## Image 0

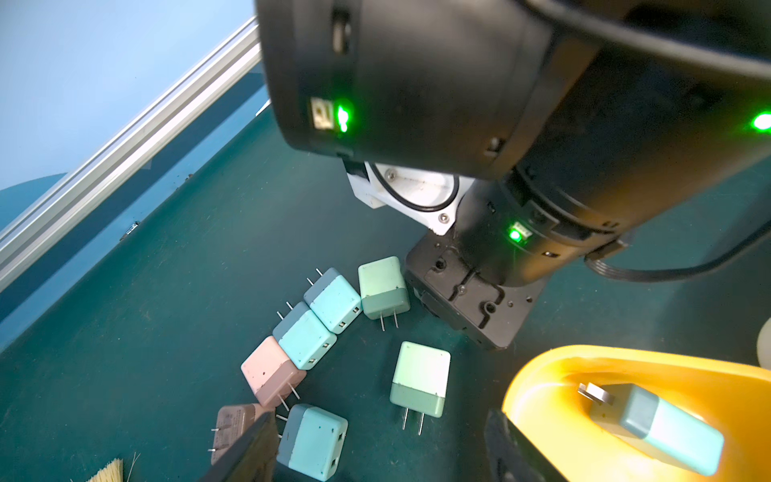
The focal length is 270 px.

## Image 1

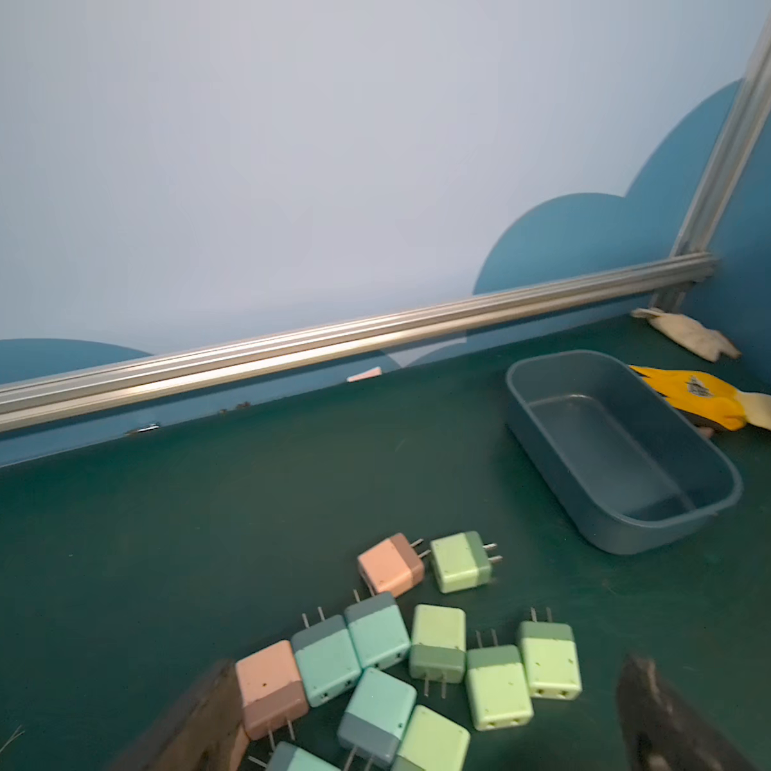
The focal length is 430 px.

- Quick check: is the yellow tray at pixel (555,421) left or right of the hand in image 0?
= right
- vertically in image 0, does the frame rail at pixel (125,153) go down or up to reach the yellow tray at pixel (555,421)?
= down
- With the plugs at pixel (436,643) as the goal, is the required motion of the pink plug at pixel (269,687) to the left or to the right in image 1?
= right
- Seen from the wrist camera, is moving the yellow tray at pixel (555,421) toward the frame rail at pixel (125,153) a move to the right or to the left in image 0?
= left
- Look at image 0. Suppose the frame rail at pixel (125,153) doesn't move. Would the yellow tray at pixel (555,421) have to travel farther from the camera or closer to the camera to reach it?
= farther
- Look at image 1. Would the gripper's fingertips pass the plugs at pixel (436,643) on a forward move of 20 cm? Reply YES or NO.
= YES
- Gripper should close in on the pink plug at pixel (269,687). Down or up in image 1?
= down
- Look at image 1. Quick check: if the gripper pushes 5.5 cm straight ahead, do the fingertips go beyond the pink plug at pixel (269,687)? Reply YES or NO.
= NO
